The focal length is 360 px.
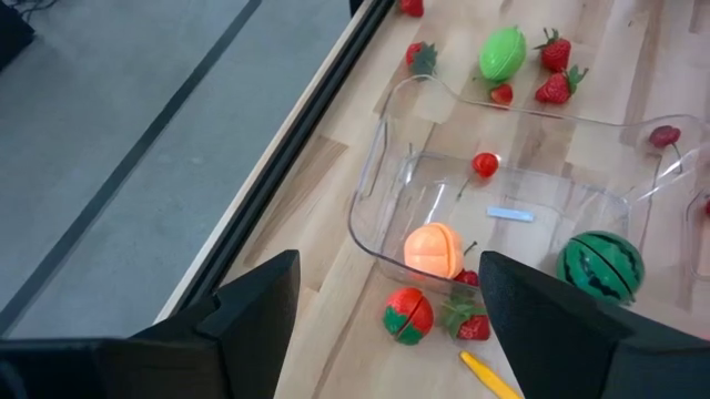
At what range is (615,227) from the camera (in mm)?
345

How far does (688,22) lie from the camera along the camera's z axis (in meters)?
0.434

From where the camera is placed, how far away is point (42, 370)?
35 mm

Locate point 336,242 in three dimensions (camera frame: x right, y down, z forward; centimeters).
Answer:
(-2.2, 4.0, 37.3)

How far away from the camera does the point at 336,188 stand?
1.304ft

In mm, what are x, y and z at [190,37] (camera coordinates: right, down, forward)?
(-858, -852, 1822)

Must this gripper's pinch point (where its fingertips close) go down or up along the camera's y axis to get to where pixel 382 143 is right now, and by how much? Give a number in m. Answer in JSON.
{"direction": "up", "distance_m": 0.088}

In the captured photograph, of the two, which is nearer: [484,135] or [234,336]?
[234,336]

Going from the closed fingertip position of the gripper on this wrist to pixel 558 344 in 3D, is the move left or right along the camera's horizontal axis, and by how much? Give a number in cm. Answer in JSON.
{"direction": "right", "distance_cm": 3.0}

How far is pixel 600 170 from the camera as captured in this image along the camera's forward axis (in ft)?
1.217

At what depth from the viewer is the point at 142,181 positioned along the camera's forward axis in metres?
1.490

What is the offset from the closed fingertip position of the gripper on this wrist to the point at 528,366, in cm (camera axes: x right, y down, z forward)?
(2.9, 1.8, -2.8)

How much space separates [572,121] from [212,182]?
1324 millimetres

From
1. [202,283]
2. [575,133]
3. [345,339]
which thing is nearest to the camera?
[345,339]

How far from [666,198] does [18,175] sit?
2.209 m

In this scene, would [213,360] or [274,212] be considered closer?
[213,360]

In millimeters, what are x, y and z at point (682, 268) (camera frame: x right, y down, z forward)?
(295, 59, 323)

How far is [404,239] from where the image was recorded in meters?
0.365

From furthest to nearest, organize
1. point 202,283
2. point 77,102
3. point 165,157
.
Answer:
point 77,102 → point 165,157 → point 202,283

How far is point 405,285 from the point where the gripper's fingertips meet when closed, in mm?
247

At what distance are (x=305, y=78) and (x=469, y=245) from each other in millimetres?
1418

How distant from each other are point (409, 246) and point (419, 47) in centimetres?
25.4

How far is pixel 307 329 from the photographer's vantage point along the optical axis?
1.115 feet

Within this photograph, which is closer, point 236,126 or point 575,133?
point 575,133

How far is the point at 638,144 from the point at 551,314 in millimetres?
408

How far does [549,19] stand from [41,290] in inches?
70.46

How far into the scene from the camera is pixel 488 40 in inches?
16.39
